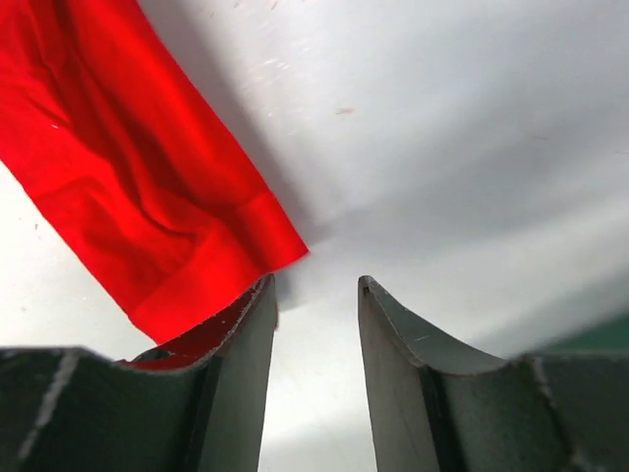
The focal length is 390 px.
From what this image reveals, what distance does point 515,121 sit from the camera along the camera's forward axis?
160 millimetres

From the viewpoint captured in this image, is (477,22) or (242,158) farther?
(242,158)

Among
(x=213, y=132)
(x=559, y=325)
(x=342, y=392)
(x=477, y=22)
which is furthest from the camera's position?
(x=342, y=392)

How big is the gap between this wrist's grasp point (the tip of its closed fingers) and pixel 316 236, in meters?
0.048

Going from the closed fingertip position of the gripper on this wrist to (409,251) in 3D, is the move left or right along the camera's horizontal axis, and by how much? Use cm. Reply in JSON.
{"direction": "right", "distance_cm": 4.6}

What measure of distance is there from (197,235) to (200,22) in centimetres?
9.3

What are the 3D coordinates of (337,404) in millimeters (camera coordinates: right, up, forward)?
(11, -102, 236)

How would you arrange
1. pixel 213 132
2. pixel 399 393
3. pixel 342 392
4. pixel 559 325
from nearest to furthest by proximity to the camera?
1. pixel 399 393
2. pixel 213 132
3. pixel 559 325
4. pixel 342 392

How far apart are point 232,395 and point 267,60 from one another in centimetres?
14.0

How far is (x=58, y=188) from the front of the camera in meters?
0.182

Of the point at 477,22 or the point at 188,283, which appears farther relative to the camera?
the point at 188,283

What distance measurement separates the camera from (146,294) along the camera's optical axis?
0.196m

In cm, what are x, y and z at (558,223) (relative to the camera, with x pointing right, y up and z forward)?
(10.9, 0.7, 17.4)

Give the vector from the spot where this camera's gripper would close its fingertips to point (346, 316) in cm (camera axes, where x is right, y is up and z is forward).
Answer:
(1.6, -2.5, 6.0)

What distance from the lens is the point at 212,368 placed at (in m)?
0.065

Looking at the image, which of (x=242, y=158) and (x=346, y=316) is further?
(x=346, y=316)

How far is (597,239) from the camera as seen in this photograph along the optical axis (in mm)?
174

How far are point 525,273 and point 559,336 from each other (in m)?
0.042

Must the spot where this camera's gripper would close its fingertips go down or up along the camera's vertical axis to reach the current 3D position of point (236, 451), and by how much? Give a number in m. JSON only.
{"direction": "down", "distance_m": 0.028}

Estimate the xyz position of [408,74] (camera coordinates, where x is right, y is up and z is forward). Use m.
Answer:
(0.037, 0.069, 0.159)

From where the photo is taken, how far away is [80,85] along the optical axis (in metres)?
0.165

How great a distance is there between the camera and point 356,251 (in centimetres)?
19.4

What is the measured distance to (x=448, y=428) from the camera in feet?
0.179

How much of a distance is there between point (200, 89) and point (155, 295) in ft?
0.340

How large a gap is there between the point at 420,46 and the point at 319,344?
0.158 m

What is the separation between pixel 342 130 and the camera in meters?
0.172

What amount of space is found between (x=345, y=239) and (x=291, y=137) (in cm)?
5.6
